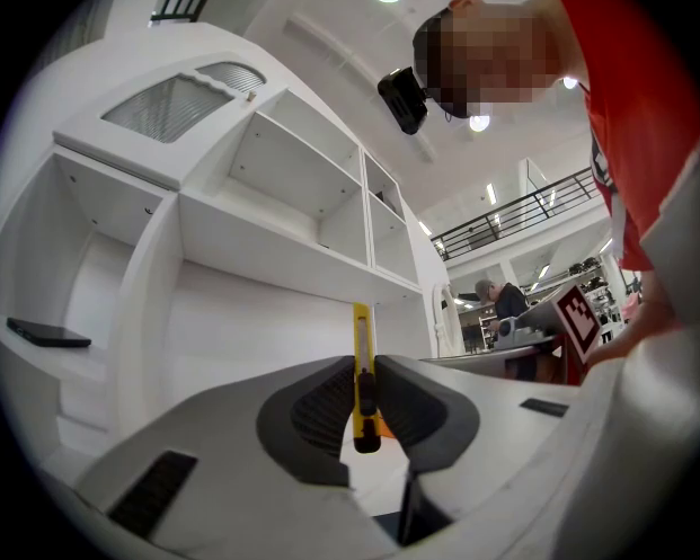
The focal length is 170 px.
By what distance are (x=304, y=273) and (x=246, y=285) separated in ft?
0.541

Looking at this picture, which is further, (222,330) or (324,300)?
(324,300)

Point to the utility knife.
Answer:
(360, 338)

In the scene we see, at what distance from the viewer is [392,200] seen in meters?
0.764

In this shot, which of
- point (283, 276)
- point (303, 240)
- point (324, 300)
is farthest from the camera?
point (324, 300)

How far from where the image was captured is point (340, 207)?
547 millimetres

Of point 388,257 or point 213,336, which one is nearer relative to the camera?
point 213,336

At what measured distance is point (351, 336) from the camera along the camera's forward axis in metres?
0.613

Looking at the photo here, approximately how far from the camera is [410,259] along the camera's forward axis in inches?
25.40

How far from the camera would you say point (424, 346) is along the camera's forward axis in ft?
1.790

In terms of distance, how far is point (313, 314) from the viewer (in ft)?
1.750

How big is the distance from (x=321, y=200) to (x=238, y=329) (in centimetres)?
48.7

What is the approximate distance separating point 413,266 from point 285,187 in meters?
0.539

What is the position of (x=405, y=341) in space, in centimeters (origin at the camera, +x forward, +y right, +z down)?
(59.3, 20.3, 23.0)

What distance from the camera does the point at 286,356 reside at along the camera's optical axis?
0.430 metres

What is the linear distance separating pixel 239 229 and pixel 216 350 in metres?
0.282

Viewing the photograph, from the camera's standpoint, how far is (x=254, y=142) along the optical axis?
34.2cm

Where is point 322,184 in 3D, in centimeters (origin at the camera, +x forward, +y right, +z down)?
(50.8, -8.9, -31.4)
